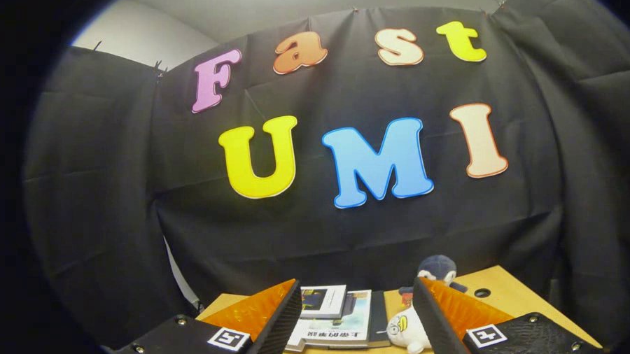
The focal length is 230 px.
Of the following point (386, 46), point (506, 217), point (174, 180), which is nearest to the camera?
point (506, 217)

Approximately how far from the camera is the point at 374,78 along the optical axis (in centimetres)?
77.3

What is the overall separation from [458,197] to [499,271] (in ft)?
1.14

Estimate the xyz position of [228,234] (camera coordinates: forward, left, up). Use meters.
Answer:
(0.889, 0.370, -0.265)

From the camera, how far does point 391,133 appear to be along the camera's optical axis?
745 millimetres

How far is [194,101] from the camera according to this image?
1.00m

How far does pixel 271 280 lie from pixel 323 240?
304 millimetres

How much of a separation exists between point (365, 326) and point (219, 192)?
776 millimetres

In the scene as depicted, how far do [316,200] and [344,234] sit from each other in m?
0.17

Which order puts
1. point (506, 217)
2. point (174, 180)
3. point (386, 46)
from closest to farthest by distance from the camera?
1. point (506, 217)
2. point (386, 46)
3. point (174, 180)

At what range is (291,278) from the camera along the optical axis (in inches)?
31.88

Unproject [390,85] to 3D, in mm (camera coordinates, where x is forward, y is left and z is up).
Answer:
(756, -263, 394)

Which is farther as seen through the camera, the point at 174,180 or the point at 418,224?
the point at 174,180

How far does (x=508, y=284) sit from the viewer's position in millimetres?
435

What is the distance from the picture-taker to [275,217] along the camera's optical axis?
837mm

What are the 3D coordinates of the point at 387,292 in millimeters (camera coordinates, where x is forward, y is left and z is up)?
(656, -229, -447)

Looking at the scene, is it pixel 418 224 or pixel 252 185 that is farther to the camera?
pixel 252 185

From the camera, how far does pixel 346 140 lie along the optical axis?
2.576ft

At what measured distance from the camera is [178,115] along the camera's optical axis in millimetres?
1021

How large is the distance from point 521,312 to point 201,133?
1.38 m

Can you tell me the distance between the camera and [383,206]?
29.04 inches

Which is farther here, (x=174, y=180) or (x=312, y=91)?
(x=174, y=180)

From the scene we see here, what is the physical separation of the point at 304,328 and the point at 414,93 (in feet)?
3.03
